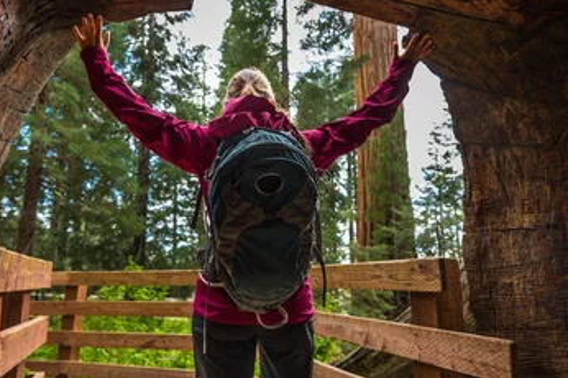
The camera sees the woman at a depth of 1.52 m.
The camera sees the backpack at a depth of 1.37 m.
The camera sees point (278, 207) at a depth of 1.38 m.
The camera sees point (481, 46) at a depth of 1.51 m.
